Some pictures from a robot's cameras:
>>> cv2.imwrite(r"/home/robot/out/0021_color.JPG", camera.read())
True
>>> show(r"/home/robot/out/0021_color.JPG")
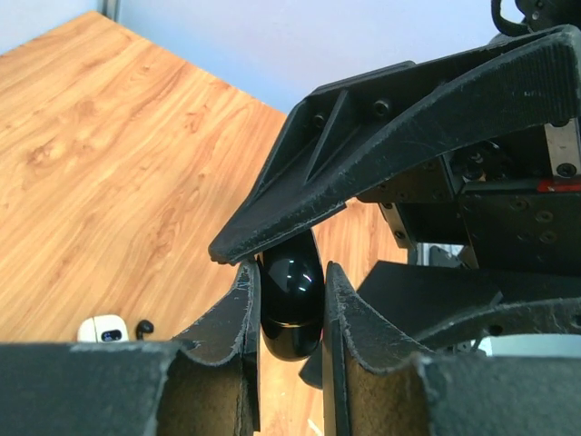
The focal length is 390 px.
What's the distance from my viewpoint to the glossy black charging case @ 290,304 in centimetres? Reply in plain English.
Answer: The glossy black charging case @ 290,304 sits about 12.5 cm away.
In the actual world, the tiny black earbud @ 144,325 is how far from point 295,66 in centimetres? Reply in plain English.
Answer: 56.8 cm or so.
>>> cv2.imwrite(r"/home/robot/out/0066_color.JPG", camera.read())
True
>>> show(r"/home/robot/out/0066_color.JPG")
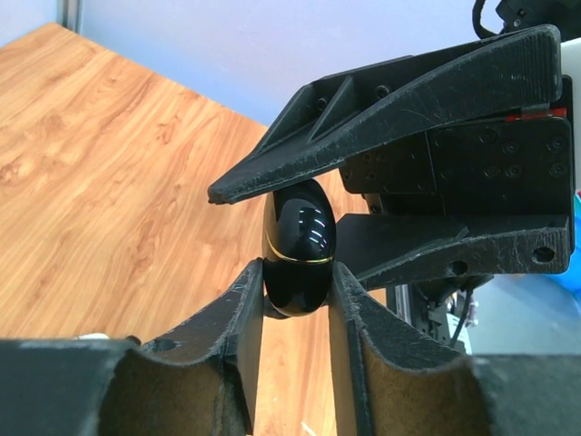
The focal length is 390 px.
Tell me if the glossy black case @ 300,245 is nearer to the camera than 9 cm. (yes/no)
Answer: No
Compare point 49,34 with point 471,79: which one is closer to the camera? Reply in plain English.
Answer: Point 471,79 is nearer the lens.
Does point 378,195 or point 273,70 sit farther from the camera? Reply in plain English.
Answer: Looks like point 273,70.
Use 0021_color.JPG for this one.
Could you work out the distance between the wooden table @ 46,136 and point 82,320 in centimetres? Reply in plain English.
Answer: My estimate is 26.8 cm.
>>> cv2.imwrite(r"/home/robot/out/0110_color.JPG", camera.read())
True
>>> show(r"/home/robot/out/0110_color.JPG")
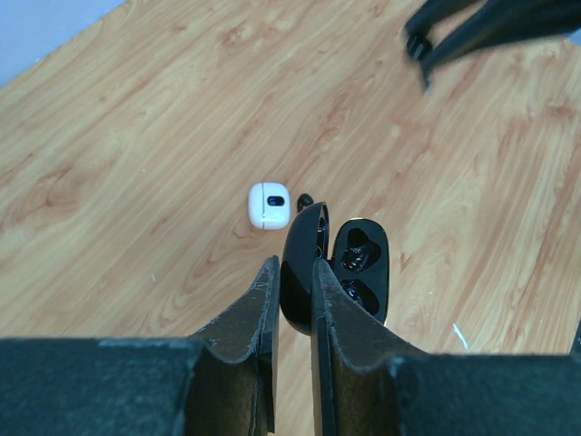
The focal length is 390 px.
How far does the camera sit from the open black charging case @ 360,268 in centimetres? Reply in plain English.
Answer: Roughly 15.3 cm from the viewpoint.
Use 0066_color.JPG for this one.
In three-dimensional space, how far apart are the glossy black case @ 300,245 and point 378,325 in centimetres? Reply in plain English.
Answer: About 4.4 cm apart.
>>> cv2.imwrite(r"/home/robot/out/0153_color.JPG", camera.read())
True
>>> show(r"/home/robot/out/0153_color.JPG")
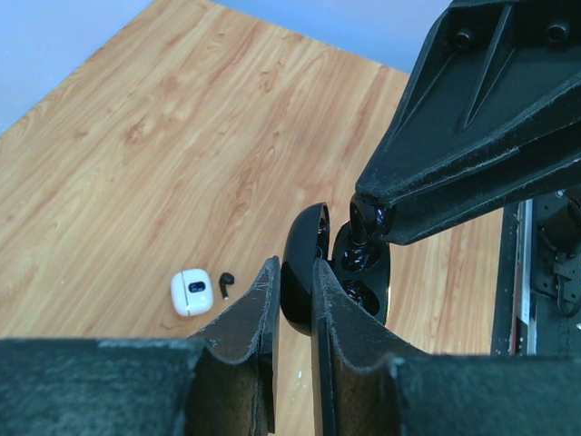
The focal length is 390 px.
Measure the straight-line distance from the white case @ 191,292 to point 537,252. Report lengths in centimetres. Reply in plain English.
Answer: They're about 48.2 cm apart.
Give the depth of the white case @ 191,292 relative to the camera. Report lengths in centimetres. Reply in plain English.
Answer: Depth: 44.1 cm.
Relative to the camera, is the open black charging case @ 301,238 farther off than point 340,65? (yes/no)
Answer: No
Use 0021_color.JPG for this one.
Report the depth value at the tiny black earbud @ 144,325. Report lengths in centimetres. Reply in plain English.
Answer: Somewhere near 42.3 cm.
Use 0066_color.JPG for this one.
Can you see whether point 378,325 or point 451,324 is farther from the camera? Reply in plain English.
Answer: That's point 451,324.
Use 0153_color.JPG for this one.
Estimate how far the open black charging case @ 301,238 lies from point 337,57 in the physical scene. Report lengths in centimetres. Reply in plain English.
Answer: Somewhere around 67.0 cm.
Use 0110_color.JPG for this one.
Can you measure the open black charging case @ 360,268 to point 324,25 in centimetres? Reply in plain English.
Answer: 51.7 cm
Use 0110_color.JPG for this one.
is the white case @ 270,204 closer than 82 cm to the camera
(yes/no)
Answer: Yes
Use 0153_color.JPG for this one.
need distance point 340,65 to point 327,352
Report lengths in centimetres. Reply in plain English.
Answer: Roughly 72.3 cm in a straight line.
